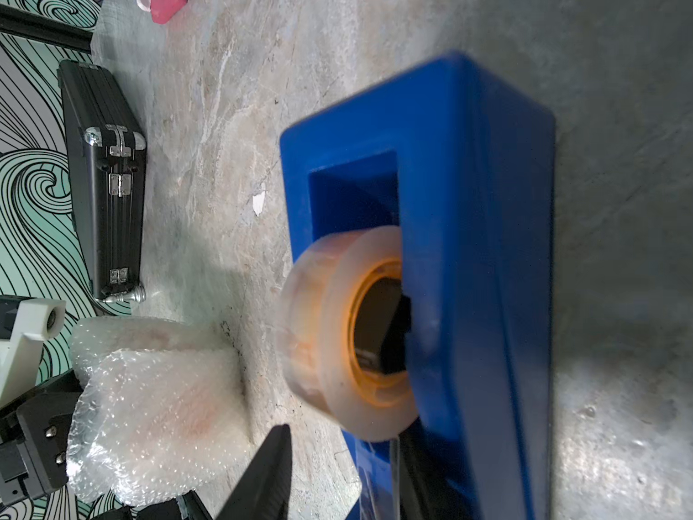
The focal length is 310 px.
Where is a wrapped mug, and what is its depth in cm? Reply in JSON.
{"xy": [192, 414], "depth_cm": 23.7}
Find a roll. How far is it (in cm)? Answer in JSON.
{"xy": [315, 328], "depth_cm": 6.6}
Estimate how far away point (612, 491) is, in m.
0.101
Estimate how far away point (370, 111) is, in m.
0.067
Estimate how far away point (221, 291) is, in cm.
29.7
